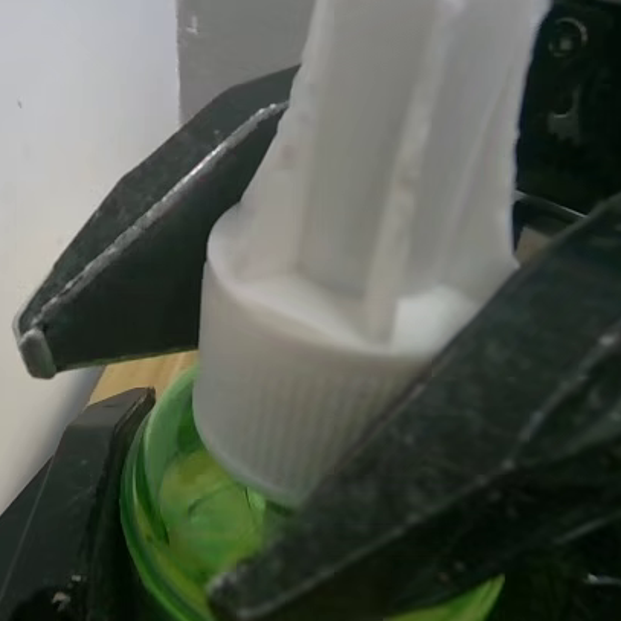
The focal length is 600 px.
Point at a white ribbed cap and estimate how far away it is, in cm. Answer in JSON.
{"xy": [292, 321], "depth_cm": 5.1}
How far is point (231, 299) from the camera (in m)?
0.053
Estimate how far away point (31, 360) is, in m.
0.065
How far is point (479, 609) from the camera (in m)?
0.063
